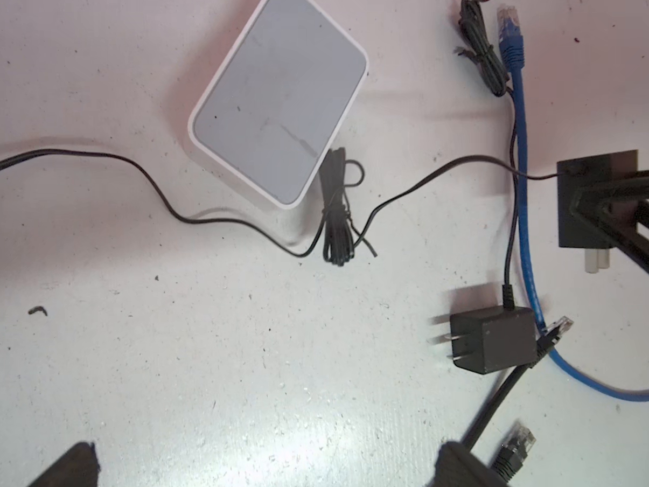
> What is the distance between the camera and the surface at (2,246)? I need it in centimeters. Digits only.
14.6
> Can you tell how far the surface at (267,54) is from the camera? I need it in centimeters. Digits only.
19.1
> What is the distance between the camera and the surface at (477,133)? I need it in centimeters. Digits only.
29.2
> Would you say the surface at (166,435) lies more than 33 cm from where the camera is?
no
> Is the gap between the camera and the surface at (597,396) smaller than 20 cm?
no
